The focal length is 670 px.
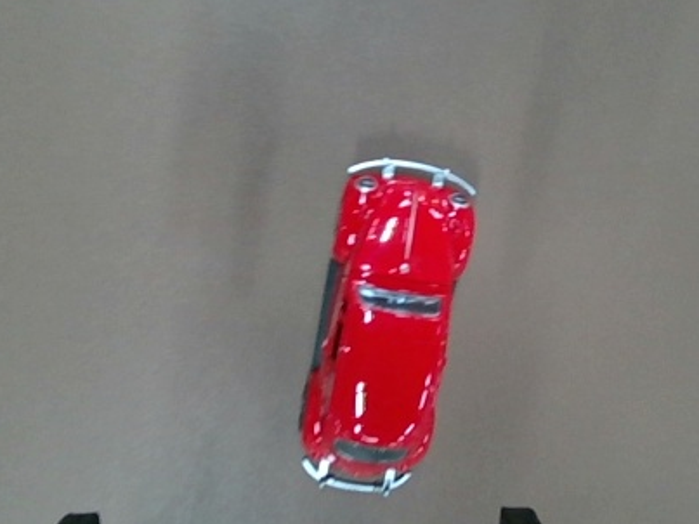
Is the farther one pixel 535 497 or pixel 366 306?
pixel 535 497

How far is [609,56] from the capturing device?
0.229 m

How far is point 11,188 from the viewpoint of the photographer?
0.731ft

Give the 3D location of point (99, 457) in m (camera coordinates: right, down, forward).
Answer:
(-0.090, 0.070, 0.240)

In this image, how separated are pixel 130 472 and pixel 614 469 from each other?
181 millimetres

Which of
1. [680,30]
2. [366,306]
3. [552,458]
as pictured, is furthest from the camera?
[552,458]

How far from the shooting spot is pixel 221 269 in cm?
23.2

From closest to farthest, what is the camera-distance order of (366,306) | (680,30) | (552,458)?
(366,306), (680,30), (552,458)

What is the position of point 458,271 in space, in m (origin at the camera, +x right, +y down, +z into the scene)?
(0.036, 0.003, 0.220)

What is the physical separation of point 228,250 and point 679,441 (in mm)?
184

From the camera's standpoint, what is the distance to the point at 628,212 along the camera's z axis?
23.9 cm

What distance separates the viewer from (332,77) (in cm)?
22.4

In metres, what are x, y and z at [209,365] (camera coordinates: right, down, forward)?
(-0.050, 0.037, 0.237)

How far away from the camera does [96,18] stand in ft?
0.710

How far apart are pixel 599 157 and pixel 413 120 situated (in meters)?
0.067

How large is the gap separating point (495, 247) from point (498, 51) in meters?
0.067

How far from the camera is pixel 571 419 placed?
25.0 centimetres

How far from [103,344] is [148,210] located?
5.0 centimetres

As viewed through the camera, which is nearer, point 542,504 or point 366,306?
point 366,306

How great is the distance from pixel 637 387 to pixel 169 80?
200mm

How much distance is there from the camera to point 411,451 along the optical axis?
222 millimetres

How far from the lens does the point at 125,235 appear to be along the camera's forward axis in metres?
0.228
